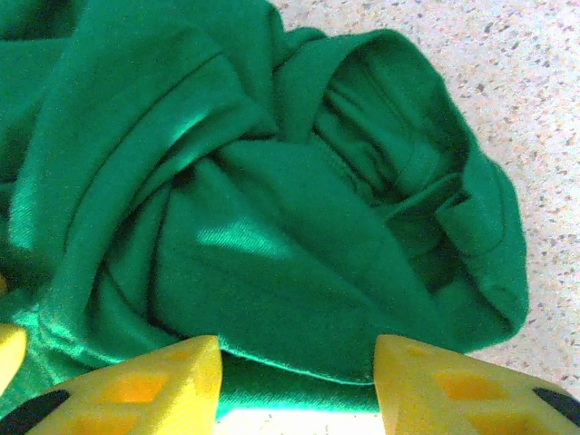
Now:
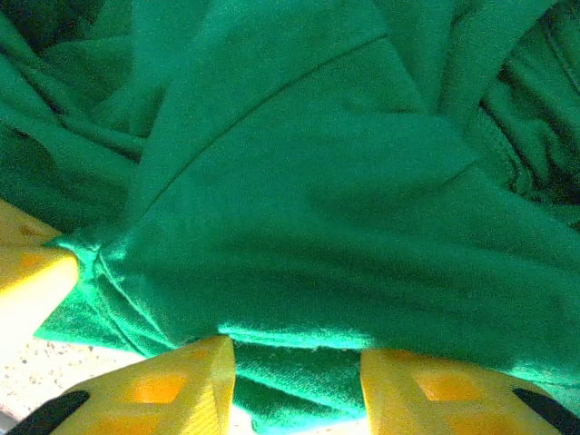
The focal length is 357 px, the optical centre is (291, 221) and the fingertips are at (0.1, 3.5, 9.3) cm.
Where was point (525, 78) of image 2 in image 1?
[344, 108]
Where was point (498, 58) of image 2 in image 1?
[319, 92]
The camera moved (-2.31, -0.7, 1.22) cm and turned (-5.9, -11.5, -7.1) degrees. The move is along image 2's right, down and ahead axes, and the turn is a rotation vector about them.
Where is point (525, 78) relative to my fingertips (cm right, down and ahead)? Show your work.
Same point in image 1: (344, 108)
Lens distortion: small
Without the rotation = (344, 108) rotated by (5.9, 11.5, 7.1) degrees = (442, 71)
Shift in x = 442 − 525 = -83 px
Pixels from centre = 442 − 291 = 151 px
Depth = (focal length × move right − pixels from centre × move ahead) ÷ shift = (357 × (-2.31) − 151 × 1.22) ÷ (-83) = (-824.67 − 184.22) ÷ (-83) = -1008.89 ÷ (-83) = 12.2 cm
Right of the camera ≈ 8.1 cm
Down from the camera ≈ -5.0 cm
Offset = (right, down, depth) − fingertips = (8.1, -5.0, 12.2) − (0.1, 3.5, 9.3) = (8.0, -8.5, 2.9) cm
If I closed now, would that point be between the fingertips? no
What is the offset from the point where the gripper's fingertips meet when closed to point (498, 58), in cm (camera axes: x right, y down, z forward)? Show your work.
Same point in image 1: (319, 92)
Lens distortion: small
Without the rotation = (319, 92) rotated by (5.9, 11.5, 7.1) degrees = (416, 52)
Shift in x = 416 − 498 = -82 px
Pixels from centre = 416 − 291 = 125 px
Depth = (focal length × move right − pixels from centre × move ahead) ÷ shift = (357 × (-2.31) − 125 × 1.22) ÷ (-82) = (-824.67 − 152.5) ÷ (-82) = -977.17 ÷ (-82) = 11.9 cm
Right of the camera = (x − centre x) × depth ÷ focal length = (498 − 291) × 11.9 ÷ 357 = 6.9 cm
Down from the camera = (y − centre y) × depth ÷ focal length = (58 − 221) × 11.9 ÷ 357 = -5.4 cm
Offset = (right, down, depth) − fingertips = (6.9, -5.4, 11.9) − (0.1, 3.5, 9.3) = (6.8, -8.9, 2.6) cm
If I closed now, would that point be between the fingertips? no
